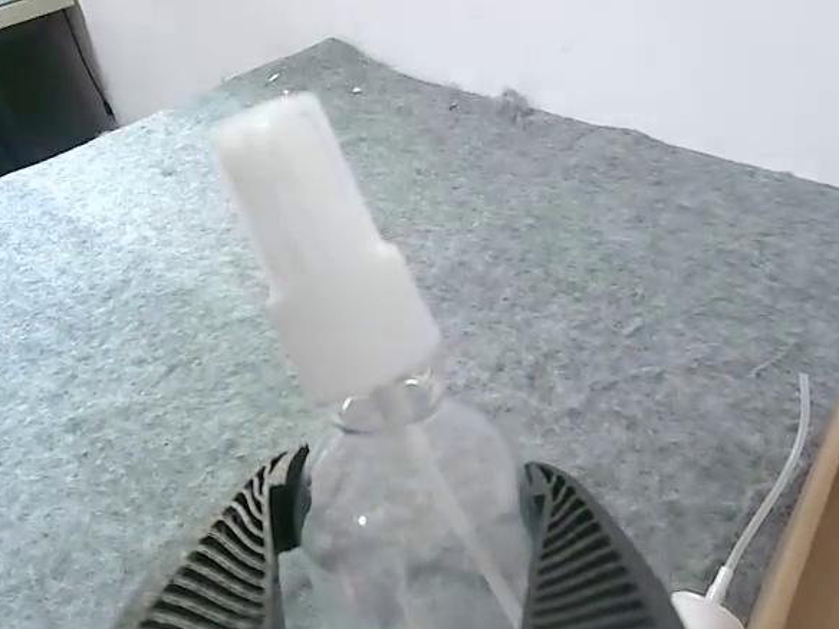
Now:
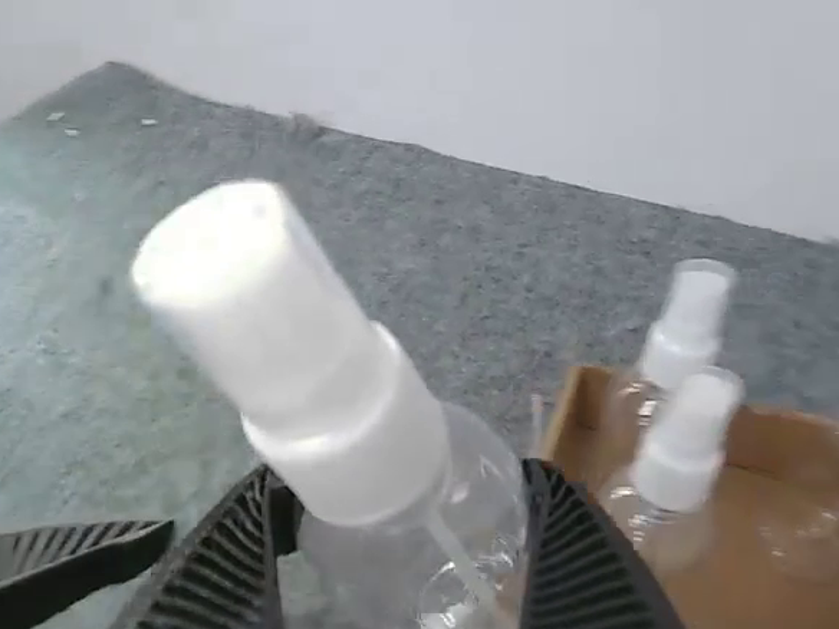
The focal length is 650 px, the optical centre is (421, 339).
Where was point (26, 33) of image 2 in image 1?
[257, 9]
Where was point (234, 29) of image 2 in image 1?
[465, 0]
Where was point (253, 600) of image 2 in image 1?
on the gripper
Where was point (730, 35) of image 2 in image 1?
out of view
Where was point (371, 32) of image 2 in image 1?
out of view
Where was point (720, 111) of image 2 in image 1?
out of view
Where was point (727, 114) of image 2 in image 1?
out of view
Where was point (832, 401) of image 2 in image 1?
out of view
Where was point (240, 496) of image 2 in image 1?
on the gripper
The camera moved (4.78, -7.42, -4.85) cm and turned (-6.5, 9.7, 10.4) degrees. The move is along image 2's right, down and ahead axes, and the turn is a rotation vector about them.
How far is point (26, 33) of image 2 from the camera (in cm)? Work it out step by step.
In image 1: (257, 9)
Lens distortion: small
With the camera's turn undone = (257, 9) rotated by (6.5, -9.7, -10.4) degrees = (44, -66)
Disparity in y = -66 - 33 = -99 px
Pixels from centre = -66 - 339 = -405 px
Depth = (focal length · move down - pixels from centre · move ahead) / disparity = (650 · (-7.42) - (-405) · (-4.85)) / (-99) = (-4823 - 1964.25) / (-99) = -6787.25 / (-99) = 68.6 cm
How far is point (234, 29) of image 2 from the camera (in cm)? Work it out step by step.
In image 1: (465, 0)
Lens distortion: small
With the camera's turn undone = (465, 0) rotated by (6.5, -9.7, -10.4) degrees = (280, -97)
Disparity in y = -97 - 29 = -126 px
Pixels from centre = -97 - 339 = -436 px
Depth = (focal length · move down - pixels from centre · move ahead) / disparity = (650 · (-7.42) - (-436) · (-4.85)) / (-126) = (-4823 - 2114.6) / (-126) = -6937.6 / (-126) = 55.1 cm
